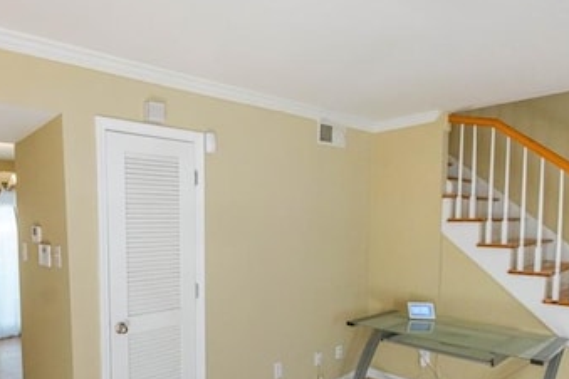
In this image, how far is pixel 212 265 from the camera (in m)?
2.72

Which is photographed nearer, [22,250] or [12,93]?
[12,93]

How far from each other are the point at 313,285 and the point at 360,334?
90 centimetres

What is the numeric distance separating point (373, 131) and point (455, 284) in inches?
60.9

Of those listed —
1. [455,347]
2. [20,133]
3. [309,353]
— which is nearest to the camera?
[20,133]

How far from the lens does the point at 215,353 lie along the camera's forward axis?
8.80 feet

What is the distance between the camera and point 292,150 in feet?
11.2

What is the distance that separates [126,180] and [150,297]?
73 centimetres

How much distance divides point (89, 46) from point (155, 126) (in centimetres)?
56

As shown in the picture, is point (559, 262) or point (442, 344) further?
point (559, 262)

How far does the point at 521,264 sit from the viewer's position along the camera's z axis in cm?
355

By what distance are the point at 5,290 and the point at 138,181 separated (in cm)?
416

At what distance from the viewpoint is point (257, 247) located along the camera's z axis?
3056 mm

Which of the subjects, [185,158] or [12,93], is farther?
[185,158]

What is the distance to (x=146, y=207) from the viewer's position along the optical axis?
2.35 m

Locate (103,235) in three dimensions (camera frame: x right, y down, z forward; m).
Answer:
(-1.02, 0.25, 2.12)

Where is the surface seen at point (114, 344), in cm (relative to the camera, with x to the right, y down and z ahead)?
(-98, 89, 211)

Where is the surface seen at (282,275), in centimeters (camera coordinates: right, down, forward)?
(-4, 70, 325)

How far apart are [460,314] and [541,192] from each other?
1.18 metres

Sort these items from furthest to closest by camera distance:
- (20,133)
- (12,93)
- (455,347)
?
(455,347) → (20,133) → (12,93)

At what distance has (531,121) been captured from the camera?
4.26 metres

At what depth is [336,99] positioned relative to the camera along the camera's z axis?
132 inches

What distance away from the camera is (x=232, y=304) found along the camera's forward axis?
9.29 feet
